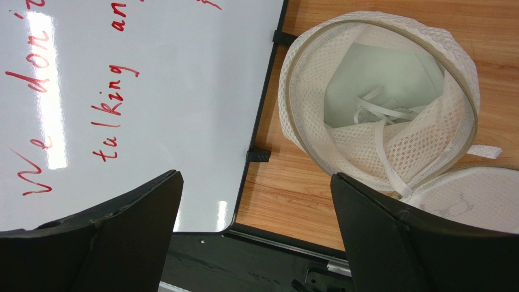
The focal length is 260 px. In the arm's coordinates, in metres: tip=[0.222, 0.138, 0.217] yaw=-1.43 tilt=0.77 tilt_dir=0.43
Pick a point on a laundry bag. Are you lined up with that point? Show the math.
Laundry bag: at (379, 94)
Spot straight below the gripper: (292, 140)
Error right in the image ≈ 0.086 m
Error up in the image ≈ 0.048 m
Image right, in the arm's axes = (cos(yaw), sin(yaw)) = (cos(-1.43), sin(-1.43)) = (0.140, -0.990)
Image up, in the arm's axes = (-sin(yaw), cos(yaw)) = (0.990, 0.140)
Move = error right * image right + error up * image up = 0.086 * (0.140, -0.990) + 0.048 * (0.990, 0.140) = (0.060, -0.078) m
Target = tip + move = (0.222, 0.138) + (0.060, -0.078) = (0.282, 0.060) m
Distance to move = sqrt(0.060^2 + (-0.078)^2) = 0.098 m
Lined up (within 0.02 m)? 0.098 >= 0.02, so no
